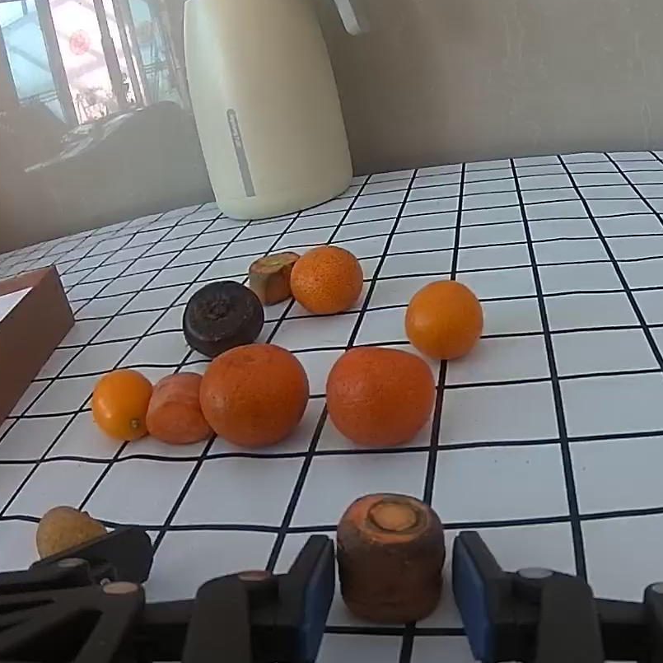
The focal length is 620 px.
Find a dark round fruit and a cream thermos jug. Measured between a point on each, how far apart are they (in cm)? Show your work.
Dark round fruit: at (224, 316), depth ≈ 30.4 cm
Cream thermos jug: at (265, 100), depth ≈ 46.4 cm
Difference in the image plane ≈ 21.1 cm
Depth difference = 46.4 − 30.4 = 16.0 cm
Total distance = √(difference in the image plane² + depth difference²) = √(21.1² + 16.0²) = 26.5 cm
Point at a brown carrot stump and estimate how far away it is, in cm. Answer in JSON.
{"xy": [389, 535], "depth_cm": 13.8}
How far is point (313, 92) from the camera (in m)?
0.481
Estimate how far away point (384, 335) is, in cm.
30.3
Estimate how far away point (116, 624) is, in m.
0.077
